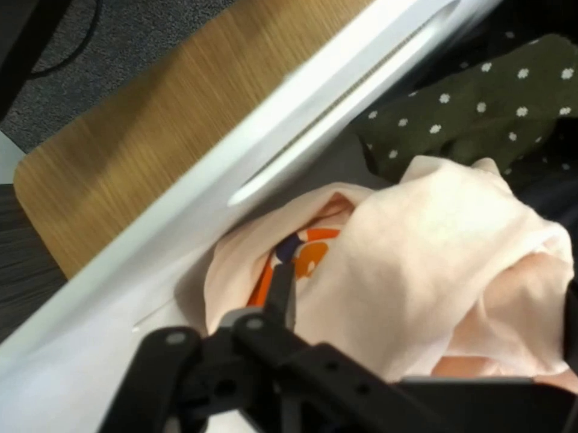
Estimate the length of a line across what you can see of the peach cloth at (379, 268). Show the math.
True size ≈ 15.1 cm
Edge pixels: (208, 274), (572, 263)
Size in pixels = sqrt((572 - 208)^2 + (274 - 263)^2) = 364 px
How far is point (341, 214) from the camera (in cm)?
19.2
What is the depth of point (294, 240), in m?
0.192
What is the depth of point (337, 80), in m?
0.108
